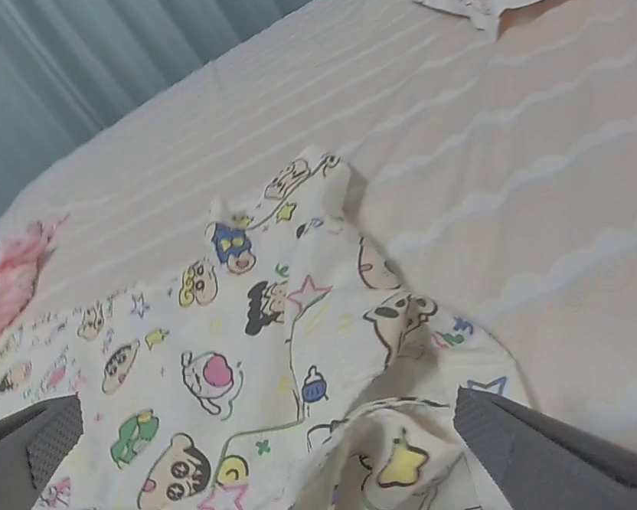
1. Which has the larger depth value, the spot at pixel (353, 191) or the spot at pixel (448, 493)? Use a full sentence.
In terms of distance to the camera, between the spot at pixel (353, 191) and the spot at pixel (448, 493) the larger belongs to the spot at pixel (353, 191).
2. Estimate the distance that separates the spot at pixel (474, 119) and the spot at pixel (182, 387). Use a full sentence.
As the crow flies, the spot at pixel (474, 119) to the spot at pixel (182, 387) is 30.9 cm.
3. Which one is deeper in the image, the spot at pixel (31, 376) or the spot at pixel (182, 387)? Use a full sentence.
In terms of distance to the camera, between the spot at pixel (182, 387) and the spot at pixel (31, 376) the larger belongs to the spot at pixel (31, 376).
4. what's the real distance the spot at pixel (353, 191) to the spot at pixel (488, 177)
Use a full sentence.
The spot at pixel (353, 191) and the spot at pixel (488, 177) are 10.9 cm apart.
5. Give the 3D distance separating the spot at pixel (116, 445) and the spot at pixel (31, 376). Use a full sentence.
The Euclidean distance from the spot at pixel (116, 445) to the spot at pixel (31, 376) measures 19.5 cm.
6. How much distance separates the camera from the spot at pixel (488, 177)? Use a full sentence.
The camera sees the spot at pixel (488, 177) at a depth of 26.8 cm.
